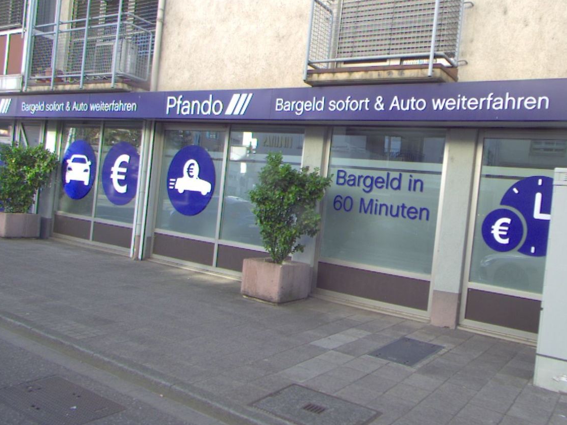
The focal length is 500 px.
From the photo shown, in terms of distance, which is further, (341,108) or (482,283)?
(341,108)

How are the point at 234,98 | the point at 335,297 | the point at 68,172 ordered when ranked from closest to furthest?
the point at 335,297, the point at 234,98, the point at 68,172

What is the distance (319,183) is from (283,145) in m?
4.57

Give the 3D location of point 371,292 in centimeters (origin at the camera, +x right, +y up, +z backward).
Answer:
(122, -105, -674)

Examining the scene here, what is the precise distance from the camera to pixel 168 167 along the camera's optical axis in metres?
9.46

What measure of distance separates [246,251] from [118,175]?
142 inches

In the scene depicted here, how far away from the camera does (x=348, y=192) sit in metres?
7.32

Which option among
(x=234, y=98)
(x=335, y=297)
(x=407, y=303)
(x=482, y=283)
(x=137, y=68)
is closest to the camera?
(x=482, y=283)

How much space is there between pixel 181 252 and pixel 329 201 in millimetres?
3057

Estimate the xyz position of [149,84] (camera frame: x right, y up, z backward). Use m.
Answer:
(-2.36, 2.22, -9.63)

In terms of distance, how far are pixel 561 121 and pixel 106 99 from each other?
782cm

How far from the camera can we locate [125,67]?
9.64 meters

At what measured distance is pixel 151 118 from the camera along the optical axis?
8.94m

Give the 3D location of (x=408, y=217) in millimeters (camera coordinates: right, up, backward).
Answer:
(1657, -66, -6475)

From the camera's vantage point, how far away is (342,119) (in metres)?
6.56

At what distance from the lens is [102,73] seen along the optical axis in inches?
386

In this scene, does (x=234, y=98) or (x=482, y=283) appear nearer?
(x=482, y=283)

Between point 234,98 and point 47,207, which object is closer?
point 234,98

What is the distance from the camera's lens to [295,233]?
22.2ft

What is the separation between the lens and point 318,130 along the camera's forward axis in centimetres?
736

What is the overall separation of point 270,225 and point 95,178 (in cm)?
559

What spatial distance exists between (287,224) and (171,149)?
3.79 m

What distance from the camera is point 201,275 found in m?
8.64
